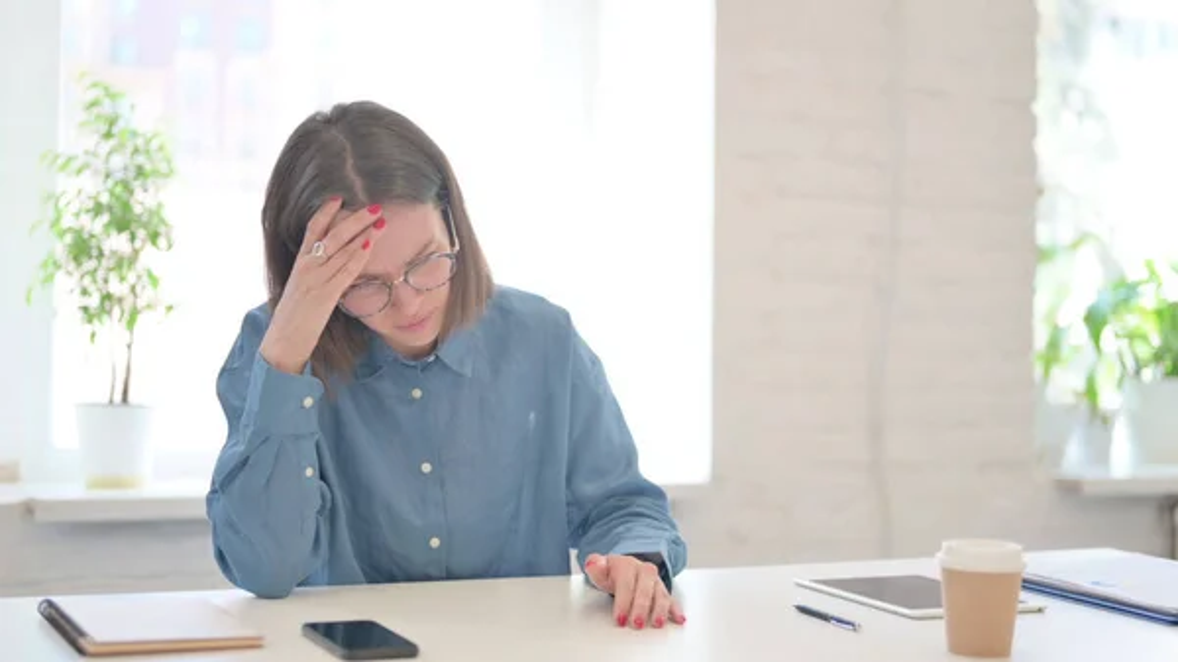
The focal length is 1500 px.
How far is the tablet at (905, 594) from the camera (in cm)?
168.9
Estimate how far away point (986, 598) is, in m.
1.374
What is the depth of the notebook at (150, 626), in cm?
139.3
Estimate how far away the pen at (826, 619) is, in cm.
154.2
